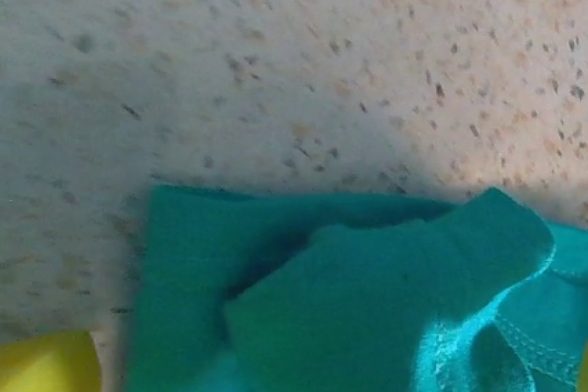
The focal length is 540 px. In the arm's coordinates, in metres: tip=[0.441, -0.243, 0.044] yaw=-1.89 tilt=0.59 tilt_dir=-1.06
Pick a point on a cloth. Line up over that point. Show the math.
Cloth: pixel (340, 344)
Spot straight below the gripper: (337, 360)
Error right in the image: about -0.002 m
Error up in the image: about 0.005 m
Image right, in the arm's axes = (cos(yaw), sin(yaw)) = (cos(-1.89), sin(-1.89)) = (-0.314, -0.949)
Image up, in the arm's axes = (-sin(yaw), cos(yaw)) = (0.949, -0.314)
Move = error right * image right + error up * image up = -0.002 * (-0.314, -0.949) + 0.005 * (0.949, -0.314) = (0.005, 0.000) m
Goal = tip + move = (0.441, -0.243) + (0.005, 0.000) = (0.446, -0.243) m
Length of the move = sqrt(0.005^2 + 0.000^2) = 0.005 m
Lined up before the move (within 0.02 m)? 0.005 < 0.02, so yes
